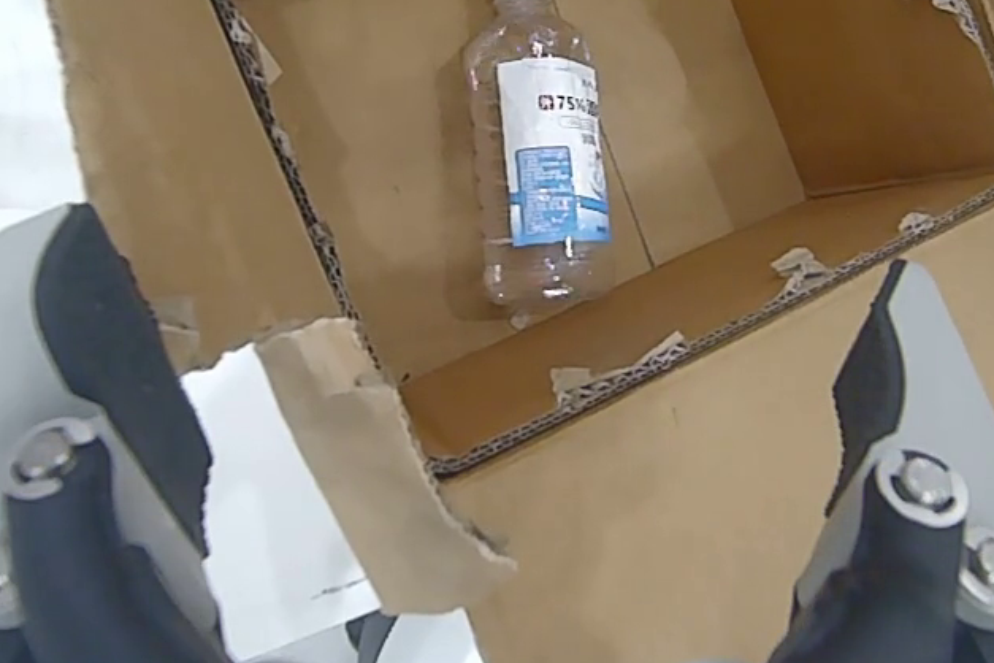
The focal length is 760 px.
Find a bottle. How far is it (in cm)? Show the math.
Pixel: (533, 86)
Opposite edges: (475, 136), (598, 125)
Apparent size = √((598 − 475)² + (136 − 125)²) = 123 px
Physical size ≈ 6.2 cm
Depth = focal length × physical size / apparent size = 760 × 6.2 / 123 = 38.3 cm
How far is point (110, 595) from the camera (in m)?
0.071
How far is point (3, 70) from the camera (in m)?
0.362
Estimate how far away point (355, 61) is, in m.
0.406
